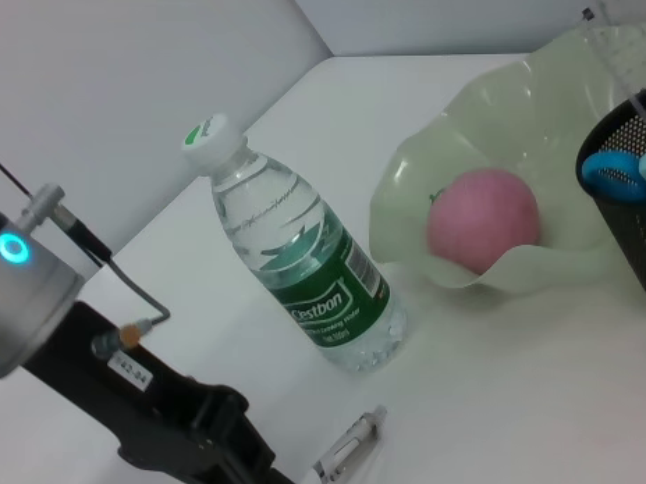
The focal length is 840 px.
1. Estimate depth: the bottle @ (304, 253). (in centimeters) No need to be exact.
Close to 47 centimeters.
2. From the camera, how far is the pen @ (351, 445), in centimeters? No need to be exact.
Maybe 46 centimeters.
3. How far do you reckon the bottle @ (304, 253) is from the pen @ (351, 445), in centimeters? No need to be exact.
Just about 11 centimeters.
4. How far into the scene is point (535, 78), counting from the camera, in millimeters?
567 millimeters, roughly.
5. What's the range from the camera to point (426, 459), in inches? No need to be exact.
17 inches from the camera.
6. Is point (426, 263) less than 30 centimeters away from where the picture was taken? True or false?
False
